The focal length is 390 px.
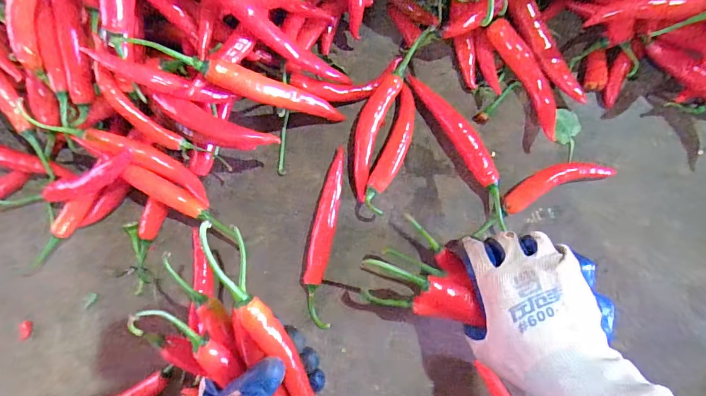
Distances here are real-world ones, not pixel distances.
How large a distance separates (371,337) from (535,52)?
12.02 inches

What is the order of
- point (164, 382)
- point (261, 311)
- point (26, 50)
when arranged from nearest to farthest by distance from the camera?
point (261, 311)
point (26, 50)
point (164, 382)

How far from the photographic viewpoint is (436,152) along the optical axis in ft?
1.244

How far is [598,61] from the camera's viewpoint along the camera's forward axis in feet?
1.190

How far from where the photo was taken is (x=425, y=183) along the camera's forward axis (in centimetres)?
37.7

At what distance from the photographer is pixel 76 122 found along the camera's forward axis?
13.74 inches

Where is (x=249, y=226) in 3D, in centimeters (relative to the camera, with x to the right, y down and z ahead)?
(-10.0, 2.8, 38.0)

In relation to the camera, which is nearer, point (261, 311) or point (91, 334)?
point (261, 311)

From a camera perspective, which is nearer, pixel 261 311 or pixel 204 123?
pixel 261 311

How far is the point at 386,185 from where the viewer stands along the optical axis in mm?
366

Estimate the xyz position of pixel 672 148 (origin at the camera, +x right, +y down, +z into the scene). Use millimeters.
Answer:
(297, -46, 367)

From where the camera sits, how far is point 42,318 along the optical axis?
0.383 m

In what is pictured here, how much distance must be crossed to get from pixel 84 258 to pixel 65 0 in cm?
23.0

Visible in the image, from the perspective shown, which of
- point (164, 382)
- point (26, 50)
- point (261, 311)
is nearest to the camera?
point (261, 311)

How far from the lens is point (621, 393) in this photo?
0.772 ft

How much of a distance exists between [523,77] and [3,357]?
0.560 m

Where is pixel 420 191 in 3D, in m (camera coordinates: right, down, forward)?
(0.065, -0.006, 0.377)

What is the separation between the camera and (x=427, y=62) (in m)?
0.389

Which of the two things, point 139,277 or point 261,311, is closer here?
point 261,311

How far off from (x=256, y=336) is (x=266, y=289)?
0.095 meters

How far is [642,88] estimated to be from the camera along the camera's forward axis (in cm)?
37.1

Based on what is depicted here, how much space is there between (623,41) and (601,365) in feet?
0.915

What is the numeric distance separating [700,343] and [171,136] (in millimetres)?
495
